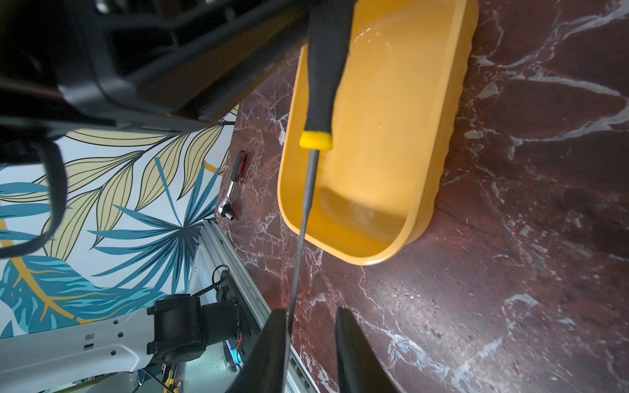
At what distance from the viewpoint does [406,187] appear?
0.692 feet

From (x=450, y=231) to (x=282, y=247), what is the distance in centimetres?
24.1

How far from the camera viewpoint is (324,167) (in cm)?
29.0

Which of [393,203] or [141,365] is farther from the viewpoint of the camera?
[141,365]

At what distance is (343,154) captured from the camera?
0.896 feet

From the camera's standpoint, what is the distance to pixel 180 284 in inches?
26.94

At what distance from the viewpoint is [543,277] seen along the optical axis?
0.144 metres

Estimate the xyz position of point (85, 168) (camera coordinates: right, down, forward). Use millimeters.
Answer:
(-467, -49, 459)

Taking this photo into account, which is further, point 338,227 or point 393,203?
point 338,227

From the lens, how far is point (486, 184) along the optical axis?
17.0cm

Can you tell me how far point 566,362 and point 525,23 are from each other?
0.213 meters

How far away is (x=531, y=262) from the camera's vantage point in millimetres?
148

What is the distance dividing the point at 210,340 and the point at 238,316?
5.4 centimetres

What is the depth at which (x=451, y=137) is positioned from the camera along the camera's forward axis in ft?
0.623

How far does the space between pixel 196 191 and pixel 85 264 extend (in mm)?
283

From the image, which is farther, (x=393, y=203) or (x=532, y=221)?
(x=393, y=203)

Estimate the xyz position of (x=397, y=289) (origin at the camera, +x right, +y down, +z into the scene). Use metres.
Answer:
(0.085, 0.086, 0.213)
